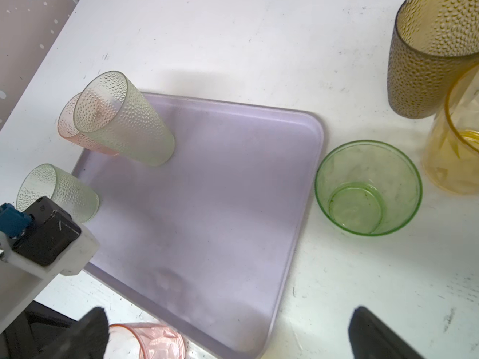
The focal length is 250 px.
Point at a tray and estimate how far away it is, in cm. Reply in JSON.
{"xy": [195, 225], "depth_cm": 31.3}
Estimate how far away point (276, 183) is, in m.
0.294
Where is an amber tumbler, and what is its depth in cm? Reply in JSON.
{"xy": [457, 19], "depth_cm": 21.8}
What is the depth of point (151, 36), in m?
0.488
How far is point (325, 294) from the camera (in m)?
0.241
